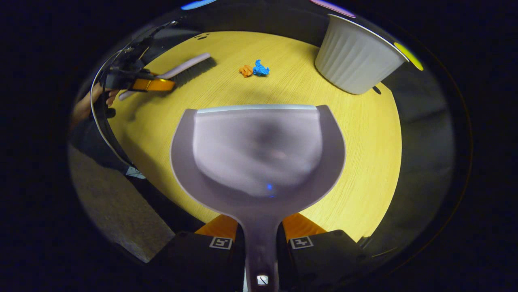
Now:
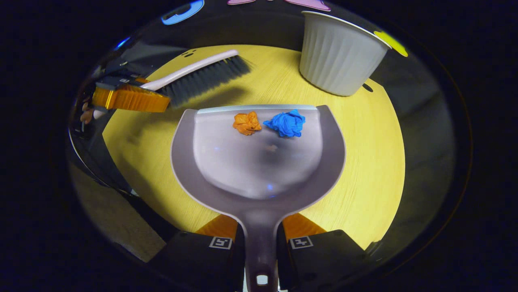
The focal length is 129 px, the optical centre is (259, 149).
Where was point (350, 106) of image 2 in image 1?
[358, 104]
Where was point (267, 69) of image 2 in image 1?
[283, 60]
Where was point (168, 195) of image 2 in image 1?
hidden
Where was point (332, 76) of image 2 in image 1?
[347, 75]
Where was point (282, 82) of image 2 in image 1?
[297, 74]
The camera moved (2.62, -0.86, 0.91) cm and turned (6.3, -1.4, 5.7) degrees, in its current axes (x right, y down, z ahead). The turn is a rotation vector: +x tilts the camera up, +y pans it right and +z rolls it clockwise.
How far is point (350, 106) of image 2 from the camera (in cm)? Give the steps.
Same point in image 1: (358, 104)
Lens distortion: too large to triangulate
Depth ≈ 25.2 cm
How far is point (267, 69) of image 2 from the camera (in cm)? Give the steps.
Same point in image 1: (283, 60)
Lens distortion: too large to triangulate
Depth ≈ 31.4 cm
